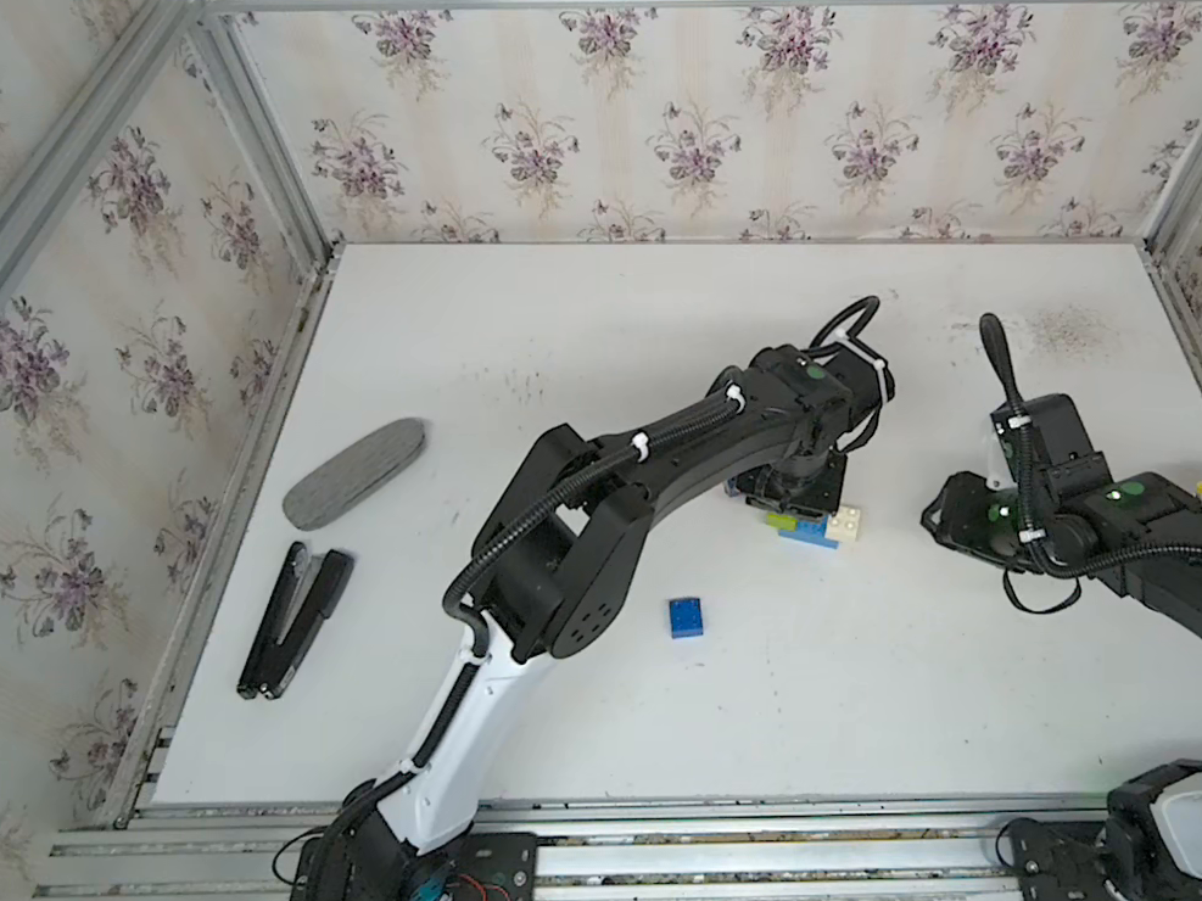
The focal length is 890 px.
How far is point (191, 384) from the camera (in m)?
0.98
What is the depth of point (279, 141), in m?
1.10
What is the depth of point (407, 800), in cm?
62.4
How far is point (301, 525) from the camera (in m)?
0.93
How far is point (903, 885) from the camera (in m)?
0.75
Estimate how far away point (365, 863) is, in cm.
63.1
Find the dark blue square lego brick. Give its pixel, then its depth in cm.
(686, 611), 87.8 cm
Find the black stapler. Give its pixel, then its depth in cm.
(312, 587), 88.1 cm
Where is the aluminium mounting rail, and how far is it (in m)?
(605, 856), 0.765 m
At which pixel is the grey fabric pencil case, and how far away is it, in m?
(341, 480), 0.946 m
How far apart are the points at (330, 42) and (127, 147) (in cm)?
25.3
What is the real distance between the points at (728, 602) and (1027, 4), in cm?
74.3
